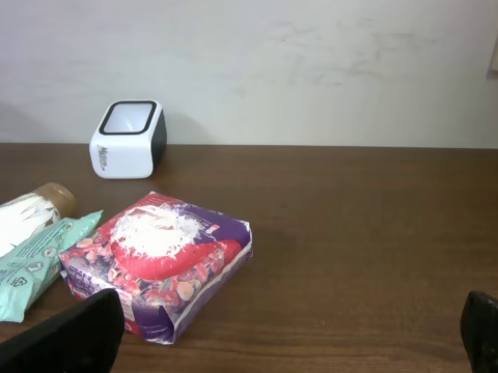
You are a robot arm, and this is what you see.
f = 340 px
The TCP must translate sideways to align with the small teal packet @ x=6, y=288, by 23.5 centimeters left.
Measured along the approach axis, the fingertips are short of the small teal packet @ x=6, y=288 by 14.2 centimeters.
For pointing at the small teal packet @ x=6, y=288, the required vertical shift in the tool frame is down.
